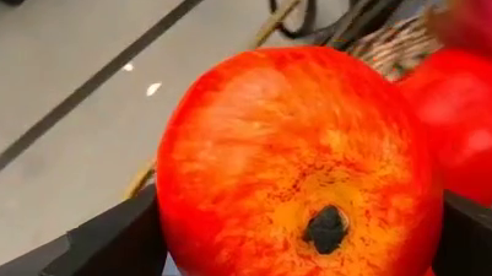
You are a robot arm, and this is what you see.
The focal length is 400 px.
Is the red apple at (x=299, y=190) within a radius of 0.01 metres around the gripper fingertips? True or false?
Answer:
false
